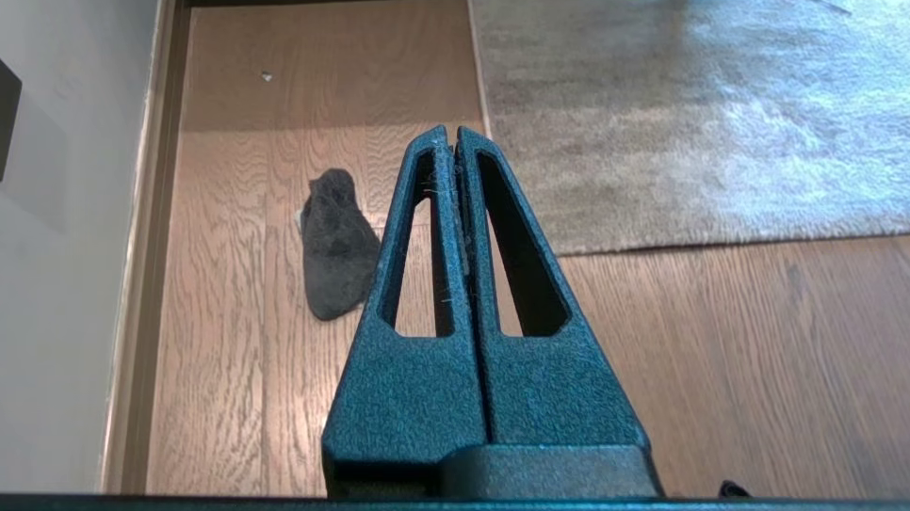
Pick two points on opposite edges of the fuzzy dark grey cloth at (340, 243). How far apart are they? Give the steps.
Actual size ≈ 16.0 cm
Edges: (336, 168), (344, 312)
Apparent size = sqrt((344 - 336)^2 + (312 - 168)^2) = 144 px
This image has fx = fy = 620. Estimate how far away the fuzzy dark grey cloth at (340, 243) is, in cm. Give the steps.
Depth = focal length * actual size / apparent size = 620 * 16.0 / 144 = 68.9 cm
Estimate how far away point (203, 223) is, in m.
0.738
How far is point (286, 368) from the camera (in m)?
0.671
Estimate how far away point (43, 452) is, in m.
0.476
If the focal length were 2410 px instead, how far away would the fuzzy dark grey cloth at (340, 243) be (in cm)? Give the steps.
Depth = focal length * actual size / apparent size = 2410 * 16.0 / 144 = 267.8 cm
